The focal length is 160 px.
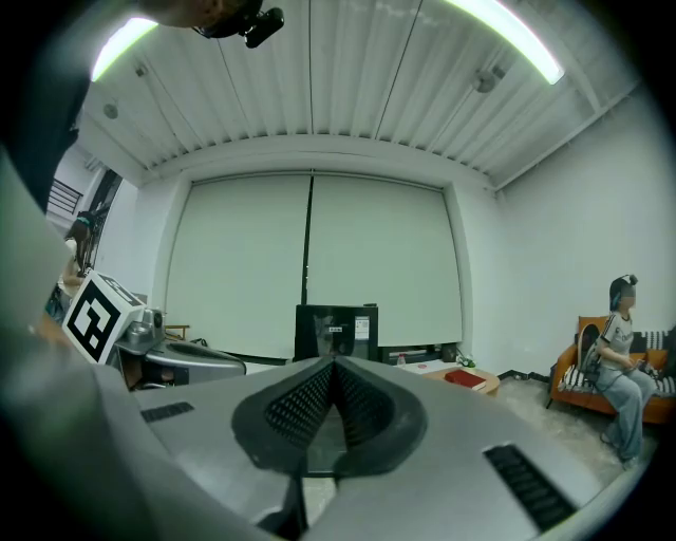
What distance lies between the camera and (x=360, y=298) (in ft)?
4.985

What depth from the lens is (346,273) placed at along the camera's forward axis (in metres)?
1.552

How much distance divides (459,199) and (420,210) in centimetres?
56.3

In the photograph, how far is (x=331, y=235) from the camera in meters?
1.604

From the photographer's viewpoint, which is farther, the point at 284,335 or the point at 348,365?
the point at 284,335

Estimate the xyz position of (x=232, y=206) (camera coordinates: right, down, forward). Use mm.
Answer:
(-1193, -793, 1550)

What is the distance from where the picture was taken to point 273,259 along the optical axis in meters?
1.509

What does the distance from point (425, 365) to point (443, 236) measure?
1479mm

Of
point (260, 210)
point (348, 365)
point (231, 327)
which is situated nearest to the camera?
point (348, 365)

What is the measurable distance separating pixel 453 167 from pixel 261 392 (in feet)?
8.747

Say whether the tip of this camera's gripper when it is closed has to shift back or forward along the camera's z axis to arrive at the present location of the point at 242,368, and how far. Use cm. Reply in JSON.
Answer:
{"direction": "forward", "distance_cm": 3.3}

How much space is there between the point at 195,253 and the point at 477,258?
3191 mm

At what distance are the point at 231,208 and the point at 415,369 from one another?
2610 mm

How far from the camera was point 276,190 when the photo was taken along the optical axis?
161.8 cm

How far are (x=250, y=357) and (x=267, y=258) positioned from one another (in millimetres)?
1030

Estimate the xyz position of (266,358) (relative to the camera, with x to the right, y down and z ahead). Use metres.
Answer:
(-0.711, 0.833, 1.427)

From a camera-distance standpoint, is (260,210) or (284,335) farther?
(260,210)

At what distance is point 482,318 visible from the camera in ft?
4.431

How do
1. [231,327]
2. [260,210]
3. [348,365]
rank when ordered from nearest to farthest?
[348,365] → [231,327] → [260,210]

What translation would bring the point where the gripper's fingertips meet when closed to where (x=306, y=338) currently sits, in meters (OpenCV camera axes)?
(-0.128, 0.224, 0.565)

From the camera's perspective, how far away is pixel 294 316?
57.25 inches

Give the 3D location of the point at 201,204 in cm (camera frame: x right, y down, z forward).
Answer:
(-168.1, -88.4, 152.0)

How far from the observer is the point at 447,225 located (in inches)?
67.49

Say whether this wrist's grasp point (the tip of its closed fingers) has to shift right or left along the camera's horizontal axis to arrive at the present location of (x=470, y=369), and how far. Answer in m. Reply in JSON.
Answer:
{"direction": "right", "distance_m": 1.047}

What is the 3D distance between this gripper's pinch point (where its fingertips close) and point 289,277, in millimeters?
1465

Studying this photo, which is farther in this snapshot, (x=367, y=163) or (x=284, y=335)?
(x=367, y=163)

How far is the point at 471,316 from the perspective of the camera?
53.97 inches
